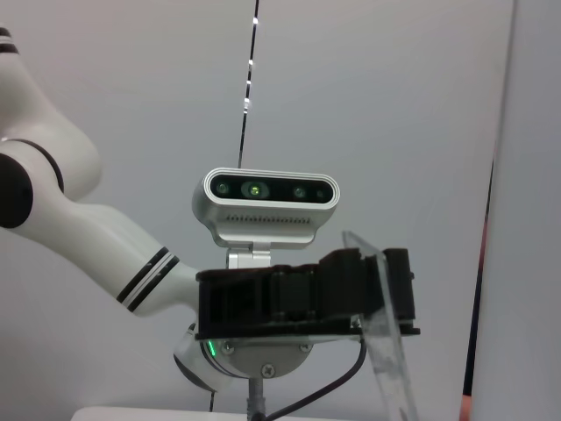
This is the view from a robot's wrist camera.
Query: Say which is more distant from the camera: the surface at column 547, row 267 or the surface at column 429, row 117. Answer in JSON.
Result: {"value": "surface at column 429, row 117"}
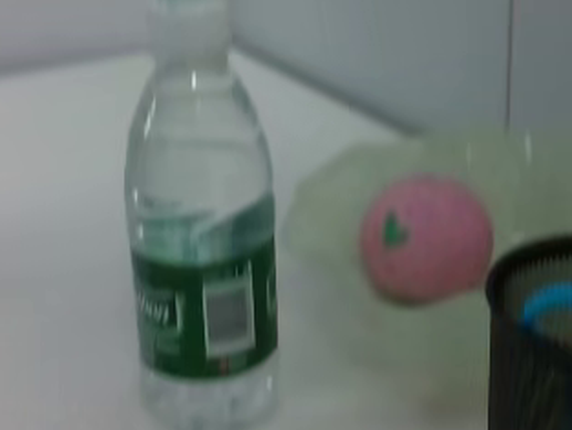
Query: Say which is more distant from the camera: the pink peach near column 426, row 240 or the surface at column 243, row 288. Answer in JSON.
Result: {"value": "pink peach near column 426, row 240"}
